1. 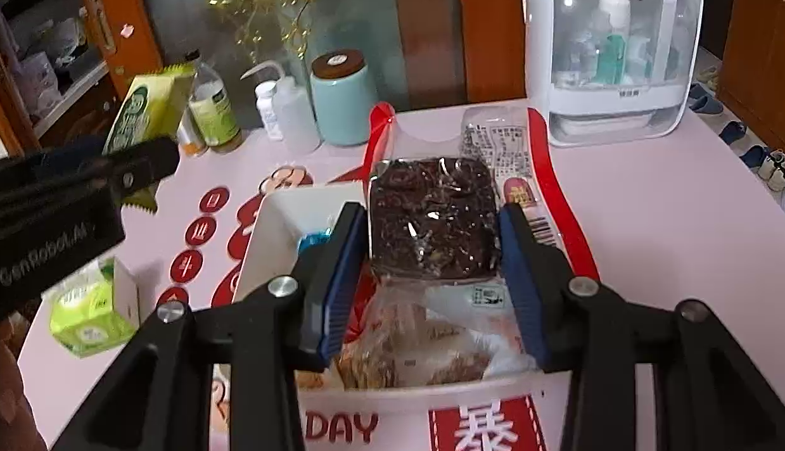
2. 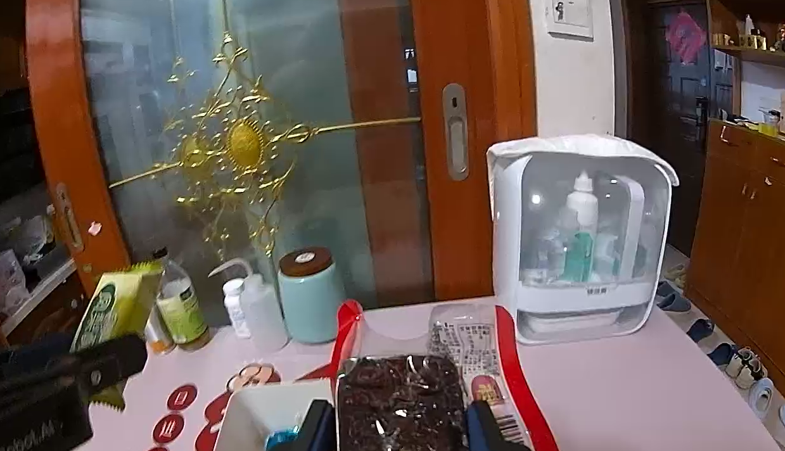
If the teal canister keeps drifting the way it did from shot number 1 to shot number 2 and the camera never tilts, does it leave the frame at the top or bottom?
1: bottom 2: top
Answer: 1
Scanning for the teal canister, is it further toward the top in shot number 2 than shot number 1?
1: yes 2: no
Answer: 2
